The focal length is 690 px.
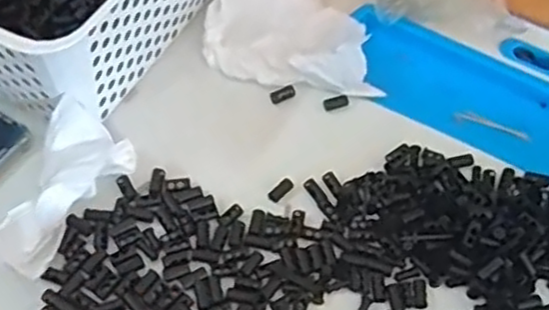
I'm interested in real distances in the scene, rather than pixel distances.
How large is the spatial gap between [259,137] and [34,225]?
0.169 meters

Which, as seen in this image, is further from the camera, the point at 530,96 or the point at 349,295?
the point at 530,96

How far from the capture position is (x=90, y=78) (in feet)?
1.511

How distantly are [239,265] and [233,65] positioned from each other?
6.69 inches

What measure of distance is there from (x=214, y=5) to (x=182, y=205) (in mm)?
184

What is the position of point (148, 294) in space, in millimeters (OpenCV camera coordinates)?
(-80, 89, 436)

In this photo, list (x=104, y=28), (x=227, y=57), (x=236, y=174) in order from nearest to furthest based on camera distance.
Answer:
1. (x=104, y=28)
2. (x=236, y=174)
3. (x=227, y=57)

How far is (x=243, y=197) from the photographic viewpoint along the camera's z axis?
0.479 m

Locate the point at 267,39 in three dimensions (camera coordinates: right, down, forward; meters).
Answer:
(-0.006, -0.091, 0.551)

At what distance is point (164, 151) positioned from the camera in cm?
49.9

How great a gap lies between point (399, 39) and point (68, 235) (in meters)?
0.313

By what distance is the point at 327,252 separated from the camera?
1.502ft

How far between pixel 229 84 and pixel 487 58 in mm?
220

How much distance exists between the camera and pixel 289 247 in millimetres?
460

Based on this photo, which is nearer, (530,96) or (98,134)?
(98,134)

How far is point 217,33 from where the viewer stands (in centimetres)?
55.3

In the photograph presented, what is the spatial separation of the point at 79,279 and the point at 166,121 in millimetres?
137

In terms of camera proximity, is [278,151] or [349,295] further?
[278,151]

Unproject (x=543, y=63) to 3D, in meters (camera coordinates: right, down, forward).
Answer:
(0.224, -0.076, 0.578)

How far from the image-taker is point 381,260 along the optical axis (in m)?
0.456

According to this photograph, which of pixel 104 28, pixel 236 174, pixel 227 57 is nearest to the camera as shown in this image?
pixel 104 28

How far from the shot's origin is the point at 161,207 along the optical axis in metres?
0.473

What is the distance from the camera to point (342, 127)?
520 millimetres
